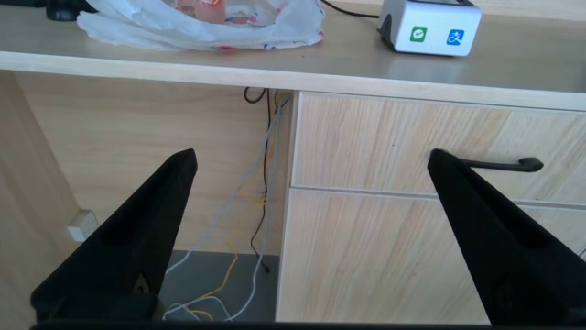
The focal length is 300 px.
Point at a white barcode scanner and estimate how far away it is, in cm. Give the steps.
Position in the image: (430, 26)
Opposite edges: (377, 28), (478, 28)
Apparent size = 478 - 377 = 101 px
Real size ≈ 12.9 cm
Distance from the camera = focal length × real size / apparent size = 300 × 12.9 / 101 = 38.3 cm
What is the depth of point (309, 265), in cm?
49.8
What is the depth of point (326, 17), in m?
0.49
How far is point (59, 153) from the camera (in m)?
1.02
